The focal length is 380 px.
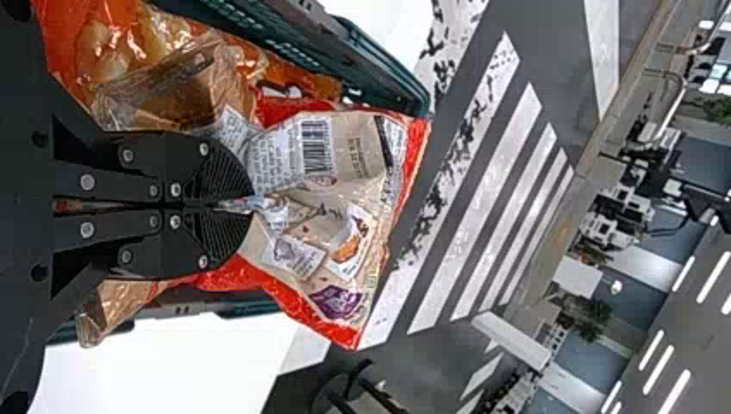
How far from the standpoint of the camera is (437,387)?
4721mm

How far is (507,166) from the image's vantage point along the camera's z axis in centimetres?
327.1

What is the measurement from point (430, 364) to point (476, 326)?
3.785 ft

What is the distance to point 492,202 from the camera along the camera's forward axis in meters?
3.363

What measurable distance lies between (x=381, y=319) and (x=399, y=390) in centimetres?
141.1

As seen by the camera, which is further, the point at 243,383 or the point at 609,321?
the point at 609,321

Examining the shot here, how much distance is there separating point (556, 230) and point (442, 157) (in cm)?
472.8

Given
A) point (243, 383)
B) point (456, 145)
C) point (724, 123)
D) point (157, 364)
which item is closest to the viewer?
point (157, 364)

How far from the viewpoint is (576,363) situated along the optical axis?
12.095 meters

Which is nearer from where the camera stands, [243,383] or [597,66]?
[243,383]

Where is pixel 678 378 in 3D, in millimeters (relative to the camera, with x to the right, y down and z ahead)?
(5570, 3093, 6605)

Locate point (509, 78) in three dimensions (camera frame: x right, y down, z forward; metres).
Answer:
(0.986, -0.870, 2.553)

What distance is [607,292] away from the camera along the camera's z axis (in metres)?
12.014

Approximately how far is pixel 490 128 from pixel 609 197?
6.455m

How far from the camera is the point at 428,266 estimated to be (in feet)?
9.393

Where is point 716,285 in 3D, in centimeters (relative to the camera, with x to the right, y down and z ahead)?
(704.8, 161.6, 745.4)

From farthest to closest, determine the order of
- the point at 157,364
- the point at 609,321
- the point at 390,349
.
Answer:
the point at 609,321 > the point at 390,349 > the point at 157,364

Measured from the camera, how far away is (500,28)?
2.197 meters

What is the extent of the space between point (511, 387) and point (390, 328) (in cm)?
991.5

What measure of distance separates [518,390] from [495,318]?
735.2 centimetres

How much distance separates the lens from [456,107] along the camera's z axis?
2.186 m

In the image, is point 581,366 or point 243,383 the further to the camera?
point 581,366

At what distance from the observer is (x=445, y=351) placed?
430.9cm
